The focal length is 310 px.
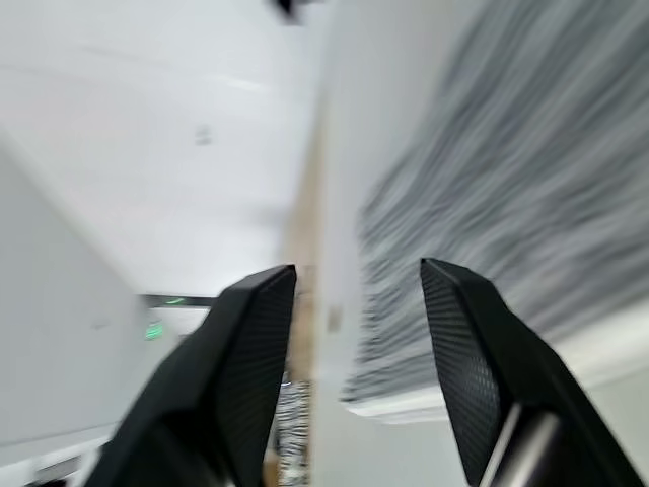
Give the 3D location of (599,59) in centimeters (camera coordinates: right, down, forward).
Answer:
(13.6, -10.4, 15.6)

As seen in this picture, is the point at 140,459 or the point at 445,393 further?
the point at 445,393

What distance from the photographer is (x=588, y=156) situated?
15.6 centimetres

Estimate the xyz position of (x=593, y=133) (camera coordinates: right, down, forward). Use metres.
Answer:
(0.131, -0.064, 0.155)

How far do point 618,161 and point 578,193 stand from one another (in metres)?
0.02

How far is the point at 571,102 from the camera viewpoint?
169 millimetres

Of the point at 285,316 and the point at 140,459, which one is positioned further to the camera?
the point at 285,316

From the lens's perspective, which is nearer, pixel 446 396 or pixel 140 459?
pixel 140 459

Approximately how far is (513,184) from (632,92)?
7.0 centimetres

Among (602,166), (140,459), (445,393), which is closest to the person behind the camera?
(140,459)

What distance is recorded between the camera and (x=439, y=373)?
0.08 meters

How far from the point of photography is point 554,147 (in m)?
0.18

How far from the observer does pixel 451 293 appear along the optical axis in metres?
0.07

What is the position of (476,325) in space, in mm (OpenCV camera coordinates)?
(29, 13, 64)

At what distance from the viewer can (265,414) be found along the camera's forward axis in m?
0.07

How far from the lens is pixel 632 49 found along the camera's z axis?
0.14m

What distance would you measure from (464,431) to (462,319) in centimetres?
2.5

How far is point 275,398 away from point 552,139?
20.0 cm

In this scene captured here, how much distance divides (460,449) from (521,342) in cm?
3.1

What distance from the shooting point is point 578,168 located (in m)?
0.16

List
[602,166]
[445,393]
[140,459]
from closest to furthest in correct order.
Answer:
[140,459], [445,393], [602,166]

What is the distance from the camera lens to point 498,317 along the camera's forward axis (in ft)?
0.22
